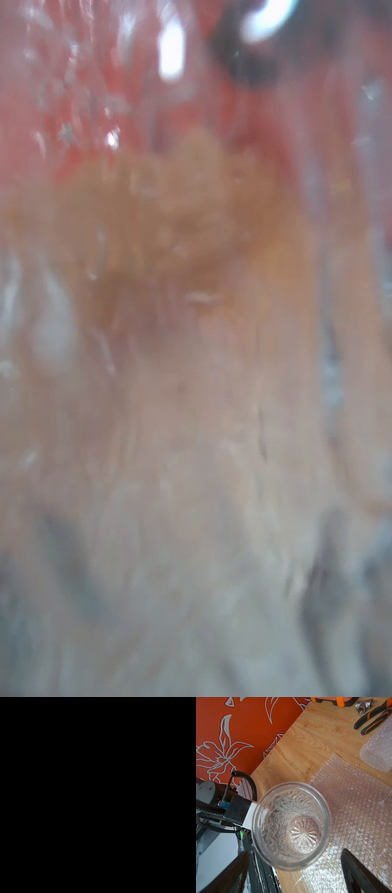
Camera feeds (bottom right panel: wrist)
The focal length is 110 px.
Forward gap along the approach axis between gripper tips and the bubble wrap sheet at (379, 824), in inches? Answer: Looks like 5.1 inches.
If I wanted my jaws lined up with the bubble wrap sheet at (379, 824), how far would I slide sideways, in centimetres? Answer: 18.9 centimetres right to line up with the bubble wrap sheet at (379, 824).
